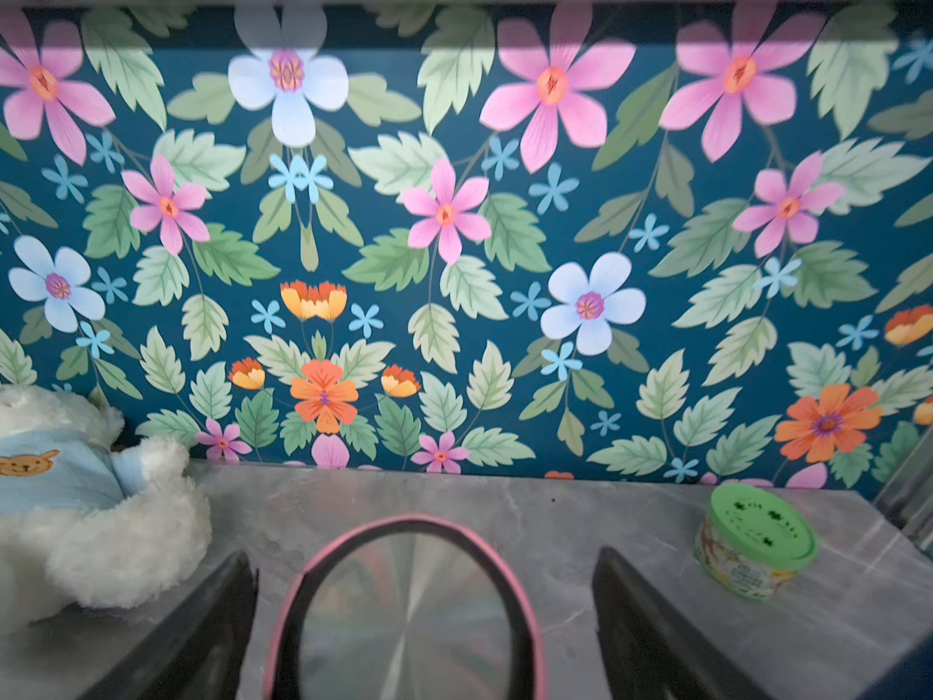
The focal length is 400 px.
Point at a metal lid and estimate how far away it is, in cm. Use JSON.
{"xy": [406, 618], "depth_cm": 9.1}
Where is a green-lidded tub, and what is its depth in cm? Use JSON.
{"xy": [752, 547], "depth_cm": 29.9}
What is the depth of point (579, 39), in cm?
25.7
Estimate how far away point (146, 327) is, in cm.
38.7
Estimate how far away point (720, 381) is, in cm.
36.7
